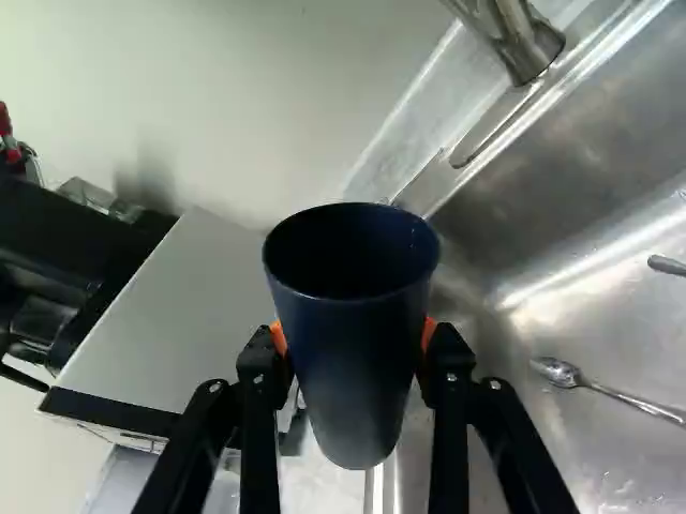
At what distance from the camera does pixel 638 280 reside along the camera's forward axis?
29.2 cm

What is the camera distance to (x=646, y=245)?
0.962ft

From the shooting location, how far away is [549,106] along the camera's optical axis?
0.836ft

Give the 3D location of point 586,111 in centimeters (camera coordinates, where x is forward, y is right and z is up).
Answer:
(24.8, 23.3, 15.6)

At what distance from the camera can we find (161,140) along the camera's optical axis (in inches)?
18.72

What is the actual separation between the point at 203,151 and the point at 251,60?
19.6 cm

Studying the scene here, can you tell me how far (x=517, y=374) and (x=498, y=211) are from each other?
0.22 m

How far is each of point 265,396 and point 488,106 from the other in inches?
16.01

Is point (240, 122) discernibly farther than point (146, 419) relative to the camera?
Yes

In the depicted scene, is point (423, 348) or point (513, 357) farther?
point (513, 357)

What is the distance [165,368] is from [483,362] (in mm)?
435

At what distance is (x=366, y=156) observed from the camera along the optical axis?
0.45 metres

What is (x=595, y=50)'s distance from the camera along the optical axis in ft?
0.74

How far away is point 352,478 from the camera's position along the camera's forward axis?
267 millimetres

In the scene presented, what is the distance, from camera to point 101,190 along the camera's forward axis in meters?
0.49

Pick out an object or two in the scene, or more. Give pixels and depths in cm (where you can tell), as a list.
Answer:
- dark blue cup (359, 402)
- spoon (560, 373): 31.5 cm

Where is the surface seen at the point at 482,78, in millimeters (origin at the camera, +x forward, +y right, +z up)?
(340, 175, 255)

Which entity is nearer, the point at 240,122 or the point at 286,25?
the point at 286,25
